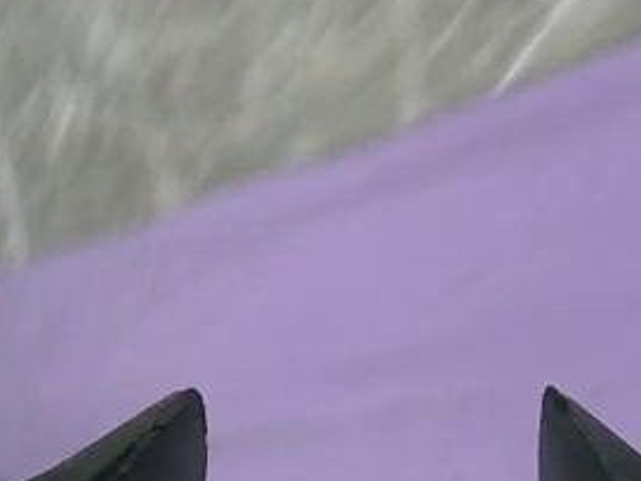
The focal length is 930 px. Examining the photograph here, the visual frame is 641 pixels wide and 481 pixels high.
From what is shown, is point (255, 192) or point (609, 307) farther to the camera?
point (255, 192)

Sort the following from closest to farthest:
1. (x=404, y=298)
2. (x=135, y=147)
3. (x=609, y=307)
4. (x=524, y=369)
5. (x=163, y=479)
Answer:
1. (x=163, y=479)
2. (x=609, y=307)
3. (x=524, y=369)
4. (x=404, y=298)
5. (x=135, y=147)

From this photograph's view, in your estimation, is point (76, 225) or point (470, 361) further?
point (76, 225)

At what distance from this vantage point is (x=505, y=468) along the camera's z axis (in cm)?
33.0

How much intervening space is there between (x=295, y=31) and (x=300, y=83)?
0.02 metres

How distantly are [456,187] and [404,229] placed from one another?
0.087 feet

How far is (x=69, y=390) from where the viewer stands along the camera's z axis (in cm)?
46.8

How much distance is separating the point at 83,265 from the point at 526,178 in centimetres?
23.6

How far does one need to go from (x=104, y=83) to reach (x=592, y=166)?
0.24 metres

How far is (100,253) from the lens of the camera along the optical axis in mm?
453

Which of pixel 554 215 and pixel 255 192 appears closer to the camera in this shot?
pixel 554 215

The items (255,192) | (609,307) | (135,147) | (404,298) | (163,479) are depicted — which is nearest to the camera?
(163,479)

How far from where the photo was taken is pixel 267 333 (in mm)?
390

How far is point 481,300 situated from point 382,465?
0.271ft

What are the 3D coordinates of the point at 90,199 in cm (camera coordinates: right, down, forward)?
(-10.9, -1.9, 45.6)

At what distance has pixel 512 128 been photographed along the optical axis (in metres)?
0.32

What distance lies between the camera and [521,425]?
1.066 ft

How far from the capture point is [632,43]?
29.5 cm

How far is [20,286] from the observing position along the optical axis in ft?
1.61

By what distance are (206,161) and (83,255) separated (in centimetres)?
9.3

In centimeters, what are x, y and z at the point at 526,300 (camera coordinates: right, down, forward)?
(7.2, 2.1, 31.8)

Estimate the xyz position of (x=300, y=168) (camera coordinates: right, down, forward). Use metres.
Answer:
(-0.007, -0.029, 0.378)

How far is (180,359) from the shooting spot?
1.378ft
